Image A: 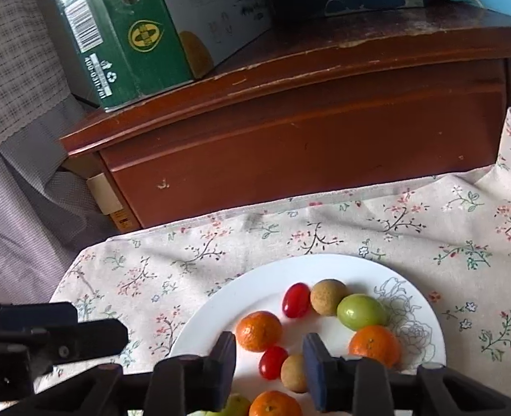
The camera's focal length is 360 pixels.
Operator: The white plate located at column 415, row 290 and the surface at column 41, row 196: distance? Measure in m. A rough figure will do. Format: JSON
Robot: {"answer_m": 0.57}
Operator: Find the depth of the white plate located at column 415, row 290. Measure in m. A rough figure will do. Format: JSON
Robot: {"answer_m": 0.25}
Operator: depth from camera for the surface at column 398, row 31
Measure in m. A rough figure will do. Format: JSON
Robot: {"answer_m": 0.28}
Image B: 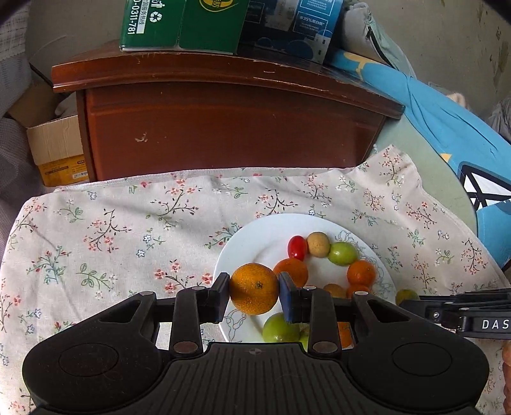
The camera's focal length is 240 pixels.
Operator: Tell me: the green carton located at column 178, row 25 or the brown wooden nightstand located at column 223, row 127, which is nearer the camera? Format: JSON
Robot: {"answer": "green carton"}
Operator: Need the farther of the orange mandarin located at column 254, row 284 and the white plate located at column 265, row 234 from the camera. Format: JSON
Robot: {"answer": "white plate"}
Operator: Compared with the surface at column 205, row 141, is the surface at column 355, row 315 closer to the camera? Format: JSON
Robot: {"answer": true}
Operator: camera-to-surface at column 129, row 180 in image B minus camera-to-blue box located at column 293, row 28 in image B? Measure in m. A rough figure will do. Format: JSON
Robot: {"answer_m": -0.10}
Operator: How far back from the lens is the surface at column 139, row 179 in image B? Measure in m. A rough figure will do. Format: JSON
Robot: {"answer_m": 0.27}
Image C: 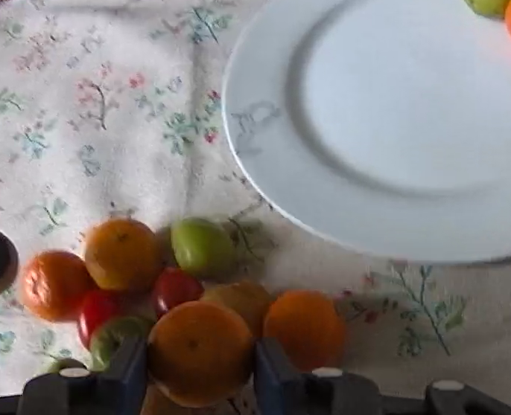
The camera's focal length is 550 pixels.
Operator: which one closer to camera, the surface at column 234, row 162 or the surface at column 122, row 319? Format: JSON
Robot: {"answer": "surface at column 122, row 319"}
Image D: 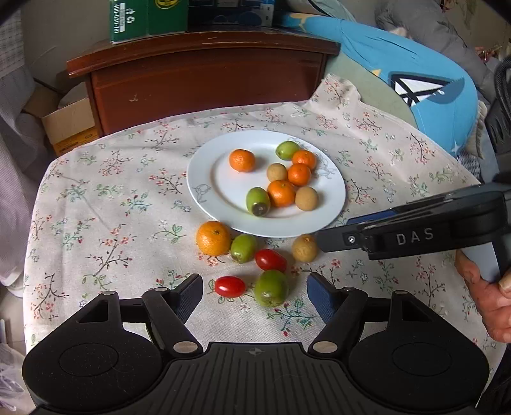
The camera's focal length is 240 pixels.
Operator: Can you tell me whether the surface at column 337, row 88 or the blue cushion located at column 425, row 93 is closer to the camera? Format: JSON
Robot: {"answer": "blue cushion located at column 425, row 93"}
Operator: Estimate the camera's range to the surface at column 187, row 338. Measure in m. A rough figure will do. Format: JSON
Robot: {"answer_m": 0.07}
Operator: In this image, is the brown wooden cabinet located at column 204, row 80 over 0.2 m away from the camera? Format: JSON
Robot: {"answer": true}
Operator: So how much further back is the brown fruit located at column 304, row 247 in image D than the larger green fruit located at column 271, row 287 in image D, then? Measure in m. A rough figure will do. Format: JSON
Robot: {"answer_m": 0.03}
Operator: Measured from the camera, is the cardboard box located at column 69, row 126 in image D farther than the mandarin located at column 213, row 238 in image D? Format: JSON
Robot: {"answer": true}
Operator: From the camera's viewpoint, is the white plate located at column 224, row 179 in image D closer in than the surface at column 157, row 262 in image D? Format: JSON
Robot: {"answer": false}
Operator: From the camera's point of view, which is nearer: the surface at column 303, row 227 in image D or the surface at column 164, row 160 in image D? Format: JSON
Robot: {"answer": "surface at column 303, row 227 in image D"}
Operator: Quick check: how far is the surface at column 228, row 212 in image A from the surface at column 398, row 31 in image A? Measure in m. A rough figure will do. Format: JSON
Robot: {"answer_m": 0.26}
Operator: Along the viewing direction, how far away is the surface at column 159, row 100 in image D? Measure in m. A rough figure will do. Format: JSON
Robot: {"answer_m": 0.34}
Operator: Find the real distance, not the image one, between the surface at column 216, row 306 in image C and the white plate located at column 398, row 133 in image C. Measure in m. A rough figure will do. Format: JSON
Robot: {"answer_m": 0.13}
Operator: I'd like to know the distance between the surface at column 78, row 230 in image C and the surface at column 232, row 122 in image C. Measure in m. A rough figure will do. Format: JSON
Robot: {"answer_m": 0.10}
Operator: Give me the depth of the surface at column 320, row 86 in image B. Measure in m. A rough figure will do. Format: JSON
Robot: {"answer_m": 0.25}
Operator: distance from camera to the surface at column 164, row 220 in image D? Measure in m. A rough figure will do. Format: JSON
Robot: {"answer_m": 0.25}
